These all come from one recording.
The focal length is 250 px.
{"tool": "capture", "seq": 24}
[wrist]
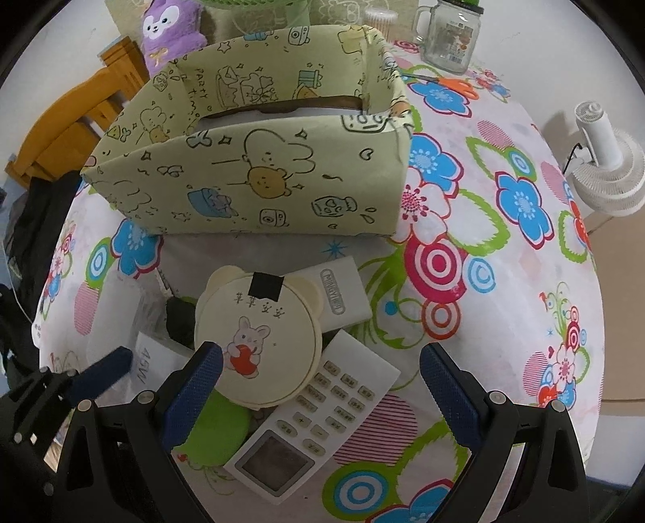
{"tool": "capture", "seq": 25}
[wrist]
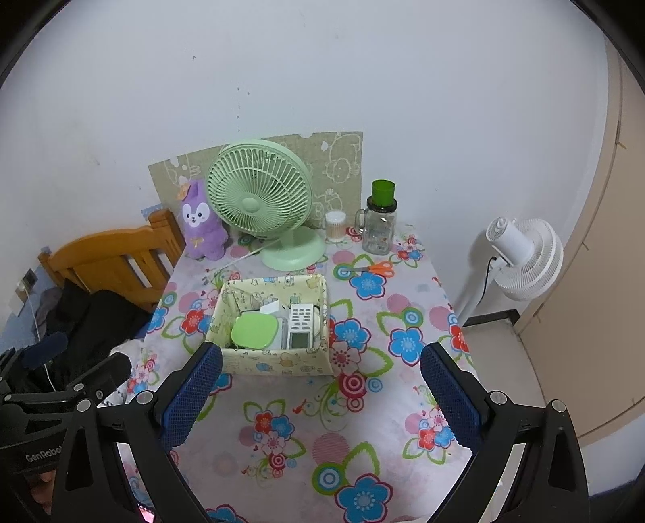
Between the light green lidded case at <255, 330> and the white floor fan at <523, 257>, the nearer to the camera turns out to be the light green lidded case.
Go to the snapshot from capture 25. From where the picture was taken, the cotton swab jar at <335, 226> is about 64 cm away.
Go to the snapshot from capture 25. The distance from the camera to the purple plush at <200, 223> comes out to 59 cm.
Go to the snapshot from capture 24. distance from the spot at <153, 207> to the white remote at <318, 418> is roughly 17 cm
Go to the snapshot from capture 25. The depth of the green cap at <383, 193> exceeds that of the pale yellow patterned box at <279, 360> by 15 cm.
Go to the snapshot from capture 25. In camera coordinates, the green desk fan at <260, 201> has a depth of 42 cm.
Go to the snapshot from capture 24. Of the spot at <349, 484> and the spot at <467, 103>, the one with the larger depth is the spot at <467, 103>.
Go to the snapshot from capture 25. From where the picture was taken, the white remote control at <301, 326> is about 44 cm away.
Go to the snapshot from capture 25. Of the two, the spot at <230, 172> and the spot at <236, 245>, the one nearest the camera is the spot at <230, 172>.
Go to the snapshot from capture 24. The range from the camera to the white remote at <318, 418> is 12 cm.
